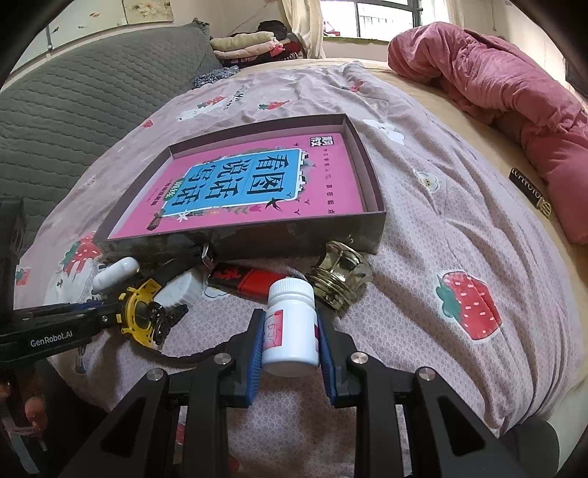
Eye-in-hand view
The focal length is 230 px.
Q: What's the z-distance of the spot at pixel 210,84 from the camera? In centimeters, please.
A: 76.8
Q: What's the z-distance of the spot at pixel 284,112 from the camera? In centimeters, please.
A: 39.1
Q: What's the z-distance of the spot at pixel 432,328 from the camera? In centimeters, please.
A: 12.6
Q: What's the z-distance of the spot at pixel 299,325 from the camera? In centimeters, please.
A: 9.8
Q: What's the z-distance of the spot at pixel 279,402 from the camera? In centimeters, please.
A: 11.6
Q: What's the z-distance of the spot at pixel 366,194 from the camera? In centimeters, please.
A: 18.4
